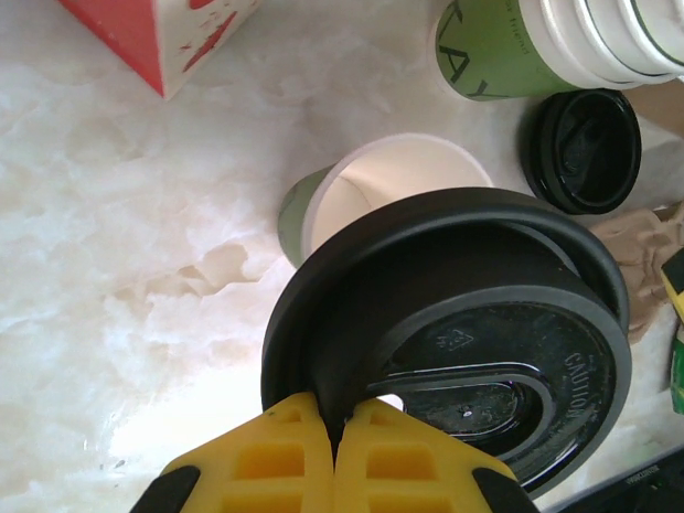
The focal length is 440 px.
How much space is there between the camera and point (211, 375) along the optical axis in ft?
0.858

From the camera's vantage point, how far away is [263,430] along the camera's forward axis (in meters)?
0.075

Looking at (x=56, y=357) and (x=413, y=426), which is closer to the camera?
(x=413, y=426)

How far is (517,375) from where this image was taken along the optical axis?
0.091m

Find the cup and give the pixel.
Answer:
[361,182]

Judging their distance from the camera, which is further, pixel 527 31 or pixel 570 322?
pixel 527 31

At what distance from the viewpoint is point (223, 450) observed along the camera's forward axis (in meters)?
0.068

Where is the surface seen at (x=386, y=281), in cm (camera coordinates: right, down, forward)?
(0.8, 0.5, 8.0)

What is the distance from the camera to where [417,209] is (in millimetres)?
83

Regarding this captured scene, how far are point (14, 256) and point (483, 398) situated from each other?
233 millimetres

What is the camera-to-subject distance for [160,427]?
0.836 ft

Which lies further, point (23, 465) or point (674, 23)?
point (23, 465)

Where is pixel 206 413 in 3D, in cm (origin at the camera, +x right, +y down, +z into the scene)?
(-8.3, 9.7, 26.4)

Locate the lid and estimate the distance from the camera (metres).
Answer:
(460, 324), 0.083 metres

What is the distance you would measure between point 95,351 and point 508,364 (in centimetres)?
22.7

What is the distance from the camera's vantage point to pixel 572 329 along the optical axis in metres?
0.088

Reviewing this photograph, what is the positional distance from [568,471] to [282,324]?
8.4 centimetres

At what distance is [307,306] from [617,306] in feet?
0.230

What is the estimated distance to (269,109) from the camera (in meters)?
0.251
